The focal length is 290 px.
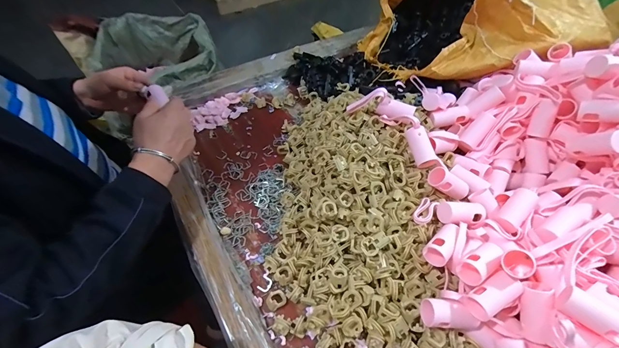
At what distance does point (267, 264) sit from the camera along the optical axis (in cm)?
43.5

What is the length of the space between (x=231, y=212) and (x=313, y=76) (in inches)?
13.69

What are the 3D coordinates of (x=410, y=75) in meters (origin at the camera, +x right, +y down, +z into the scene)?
(0.208, -0.204, 0.607)

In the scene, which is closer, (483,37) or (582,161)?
(582,161)

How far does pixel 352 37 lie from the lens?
78.4cm

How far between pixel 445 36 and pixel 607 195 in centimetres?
43.3

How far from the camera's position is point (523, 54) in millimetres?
524

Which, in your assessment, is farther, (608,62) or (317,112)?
(317,112)

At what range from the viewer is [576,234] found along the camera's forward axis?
353 millimetres

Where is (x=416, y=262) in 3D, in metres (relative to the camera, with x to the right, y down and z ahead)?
(0.145, 0.120, 0.399)

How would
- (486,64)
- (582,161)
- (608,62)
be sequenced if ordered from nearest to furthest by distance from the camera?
(608,62) < (582,161) < (486,64)

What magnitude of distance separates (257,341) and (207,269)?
0.395ft

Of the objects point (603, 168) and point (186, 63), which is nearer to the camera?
point (603, 168)

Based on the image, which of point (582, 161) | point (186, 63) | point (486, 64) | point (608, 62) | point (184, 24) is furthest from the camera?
point (184, 24)

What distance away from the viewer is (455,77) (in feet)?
1.923

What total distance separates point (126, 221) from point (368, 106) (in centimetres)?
41.4

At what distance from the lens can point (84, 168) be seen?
1.338ft

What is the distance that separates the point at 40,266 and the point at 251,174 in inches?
12.07

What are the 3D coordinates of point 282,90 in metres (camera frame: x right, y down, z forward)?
(-0.066, -0.203, 0.714)

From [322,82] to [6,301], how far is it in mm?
575

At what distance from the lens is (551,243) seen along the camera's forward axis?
0.361 m

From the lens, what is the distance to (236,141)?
0.590 metres

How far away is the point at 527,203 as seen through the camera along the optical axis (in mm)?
410
